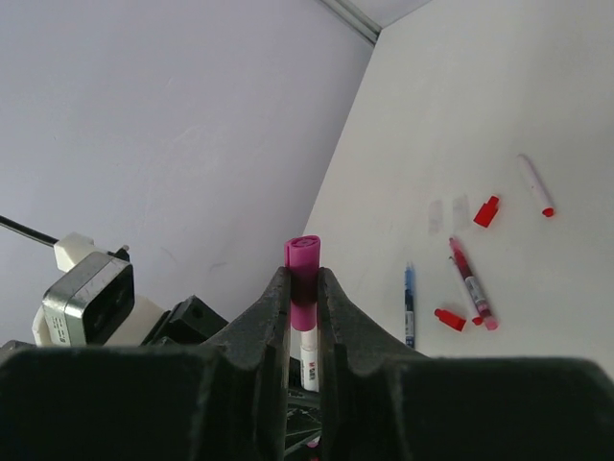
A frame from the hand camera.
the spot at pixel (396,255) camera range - 50 centimeters
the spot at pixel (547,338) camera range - 32 centimeters
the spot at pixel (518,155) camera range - 41 centimeters
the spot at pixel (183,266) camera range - 71 centimeters
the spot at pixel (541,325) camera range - 32 centimeters
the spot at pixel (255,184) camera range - 76 centimeters
